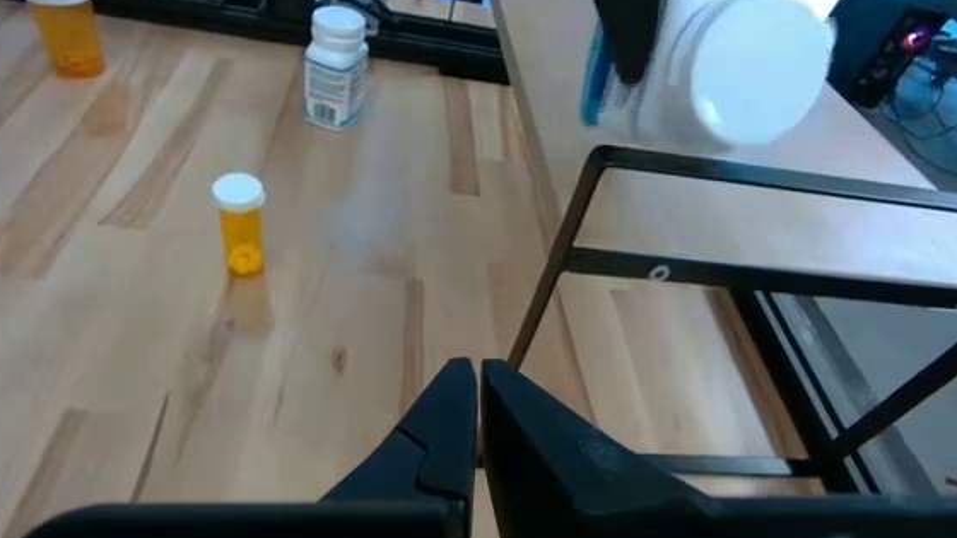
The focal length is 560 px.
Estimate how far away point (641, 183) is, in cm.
21.7
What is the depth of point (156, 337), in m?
0.30
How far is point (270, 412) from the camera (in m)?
0.28
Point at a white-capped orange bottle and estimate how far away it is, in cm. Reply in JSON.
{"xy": [236, 188], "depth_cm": 30.1}
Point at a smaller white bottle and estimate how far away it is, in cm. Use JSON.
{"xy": [334, 84], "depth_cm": 42.7}
